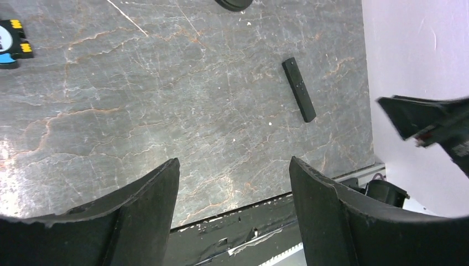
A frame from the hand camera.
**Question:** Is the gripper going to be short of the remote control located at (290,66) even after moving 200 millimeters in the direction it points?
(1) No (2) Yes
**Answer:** 2

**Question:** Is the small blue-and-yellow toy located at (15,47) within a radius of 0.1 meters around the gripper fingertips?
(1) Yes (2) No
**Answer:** 2

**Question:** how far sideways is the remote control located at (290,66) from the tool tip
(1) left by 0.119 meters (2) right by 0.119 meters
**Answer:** 2

